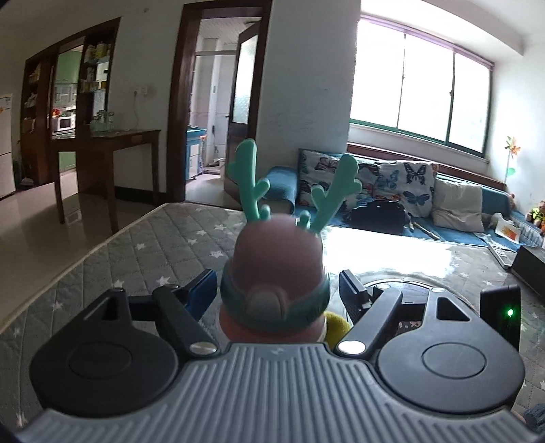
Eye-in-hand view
Query: Straight-line distance, pixel (252,6) to pixel (232,130), in meters? Return JSON.
Result: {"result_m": 1.45}
Query: From this vantage point, how far off is pixel (309,111), in meters? Return JSON.
Result: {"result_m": 1.98}
Query: Depth of pixel (168,85) from the viewer, in meters? Return JSON.
Result: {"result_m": 2.05}
Query: Determine the additional camera distance of pixel (146,166) over pixel (379,316). Give it in meters. Return JSON.
Result: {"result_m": 2.27}
Query: Is pixel (182,117) less than 1 m from the camera? Return JSON.
Result: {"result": false}
